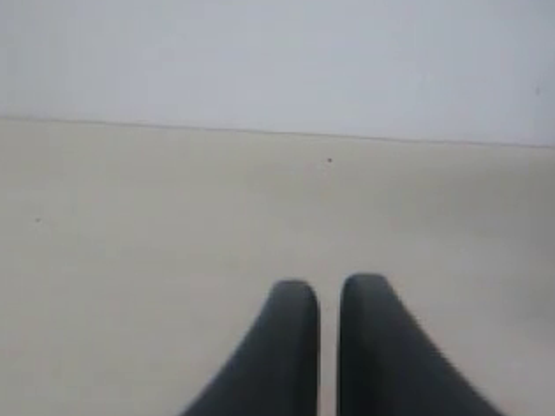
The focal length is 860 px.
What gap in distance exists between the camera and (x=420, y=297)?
50.2 centimetres

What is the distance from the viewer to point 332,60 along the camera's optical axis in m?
0.673

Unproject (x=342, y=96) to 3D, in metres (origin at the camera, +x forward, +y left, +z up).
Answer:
(0.687, -0.052, 0.090)

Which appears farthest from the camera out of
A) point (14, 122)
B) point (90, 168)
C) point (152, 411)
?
point (14, 122)

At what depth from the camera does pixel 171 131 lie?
2.323 feet

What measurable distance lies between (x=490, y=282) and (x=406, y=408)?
1.473ft

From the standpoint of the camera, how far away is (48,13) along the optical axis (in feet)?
2.217

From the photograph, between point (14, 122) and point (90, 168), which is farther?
point (14, 122)

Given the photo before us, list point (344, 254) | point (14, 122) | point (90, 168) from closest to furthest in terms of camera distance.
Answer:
point (344, 254)
point (90, 168)
point (14, 122)

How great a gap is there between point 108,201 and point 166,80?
0.139m

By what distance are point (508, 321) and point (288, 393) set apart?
420 mm

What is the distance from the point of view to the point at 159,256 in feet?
1.768

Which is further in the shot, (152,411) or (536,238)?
(536,238)

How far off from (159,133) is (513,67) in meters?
0.286

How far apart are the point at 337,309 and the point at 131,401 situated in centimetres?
33.6

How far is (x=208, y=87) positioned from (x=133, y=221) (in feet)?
0.530

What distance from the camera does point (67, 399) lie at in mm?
429

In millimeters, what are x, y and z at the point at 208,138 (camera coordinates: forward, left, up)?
(695, 55, 56)

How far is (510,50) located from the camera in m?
0.655

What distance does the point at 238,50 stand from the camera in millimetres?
676

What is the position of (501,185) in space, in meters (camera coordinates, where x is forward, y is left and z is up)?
(0.626, -0.164, 0.016)

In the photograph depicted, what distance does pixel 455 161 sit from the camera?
66.5 centimetres

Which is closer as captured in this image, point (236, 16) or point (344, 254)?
point (344, 254)
